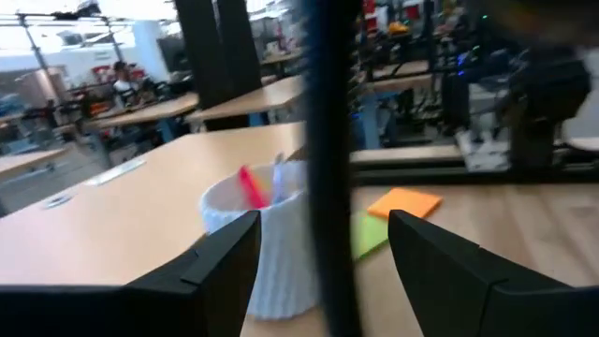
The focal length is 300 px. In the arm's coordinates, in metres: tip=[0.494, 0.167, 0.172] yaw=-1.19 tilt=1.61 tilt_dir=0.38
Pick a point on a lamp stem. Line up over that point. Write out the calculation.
Lamp stem: pixel (328, 168)
Spot straight below the gripper: (329, 223)
Offset right in the image ≈ 0.004 m
Offset up in the image ≈ -0.005 m (measured in the arm's xy plane; from this camera angle, the point appears above the landing spot)
Image right, in the arm's axes = (cos(yaw), sin(yaw)) = (cos(-1.19), sin(-1.19)) = (0.372, -0.928)
Image up, in the arm's axes = (-sin(yaw), cos(yaw)) = (0.928, 0.372)
Move = offset right · image right + offset up · image up = 0.004 · (0.372, -0.928) + (-0.005) · (0.928, 0.372) = (-0.003, -0.006) m
Goal = tip + move = (0.494, 0.167) + (-0.003, -0.006) = (0.491, 0.161) m
Distance to move = √((-0.003)² + (-0.006)²) = 0.007 m
Lined up already (within 0.02 m)? 0.007 < 0.02, so yes
